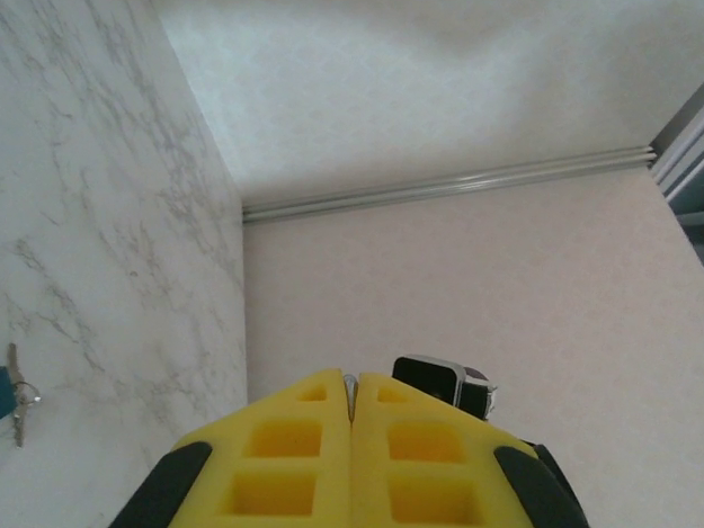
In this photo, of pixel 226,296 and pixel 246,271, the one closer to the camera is pixel 226,296.
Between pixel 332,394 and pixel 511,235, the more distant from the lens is pixel 511,235.
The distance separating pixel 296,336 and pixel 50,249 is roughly 60.1 centimetres.
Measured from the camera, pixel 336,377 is 8.8 centimetres away.
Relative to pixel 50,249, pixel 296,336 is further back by 57.2 centimetres.
